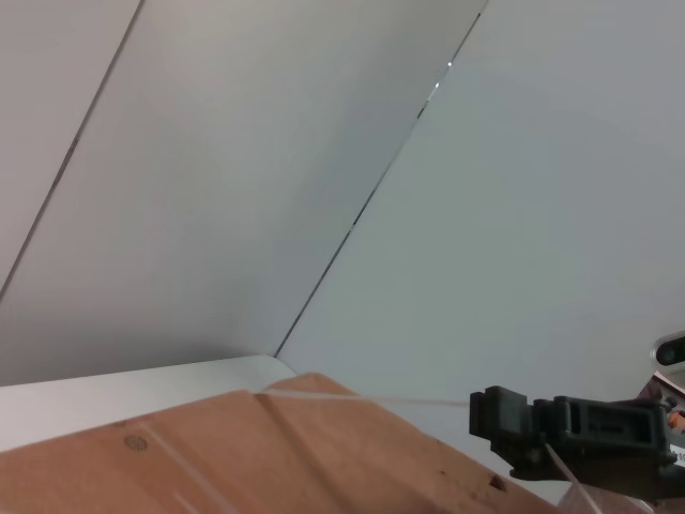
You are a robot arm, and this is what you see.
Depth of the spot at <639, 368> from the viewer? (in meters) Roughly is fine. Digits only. 0.68
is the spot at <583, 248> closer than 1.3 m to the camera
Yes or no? Yes
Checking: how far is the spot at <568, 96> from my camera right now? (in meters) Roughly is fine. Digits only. 0.72
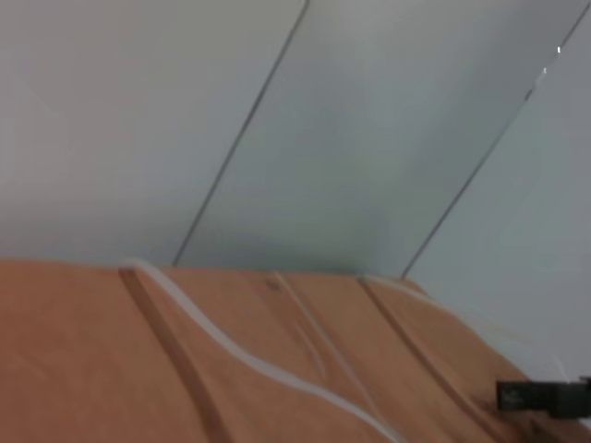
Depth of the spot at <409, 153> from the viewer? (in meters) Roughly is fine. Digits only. 0.78
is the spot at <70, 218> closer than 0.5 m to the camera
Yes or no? No
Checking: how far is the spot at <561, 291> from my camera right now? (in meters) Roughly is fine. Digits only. 0.75
